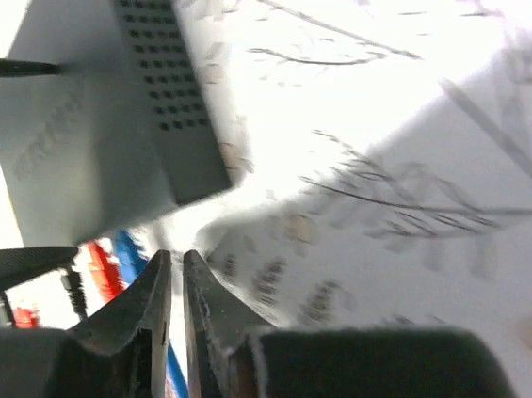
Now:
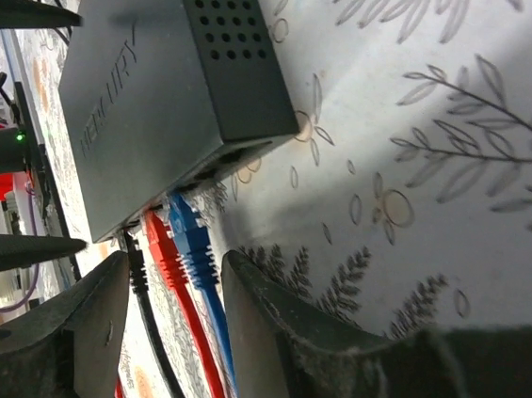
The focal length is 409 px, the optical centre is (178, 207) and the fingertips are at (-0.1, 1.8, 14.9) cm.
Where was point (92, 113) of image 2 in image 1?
[28, 143]
